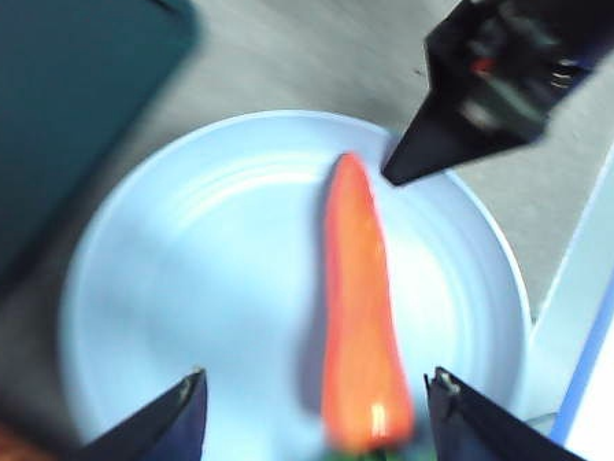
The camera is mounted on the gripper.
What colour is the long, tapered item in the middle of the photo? Orange-red
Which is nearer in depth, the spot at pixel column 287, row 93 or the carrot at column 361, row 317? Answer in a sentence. Comparing the spot at pixel column 287, row 93 and the carrot at column 361, row 317, the smaller distance from the camera belongs to the carrot at column 361, row 317.
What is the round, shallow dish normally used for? Serving or holding food
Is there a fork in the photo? No, there is no fork in view.
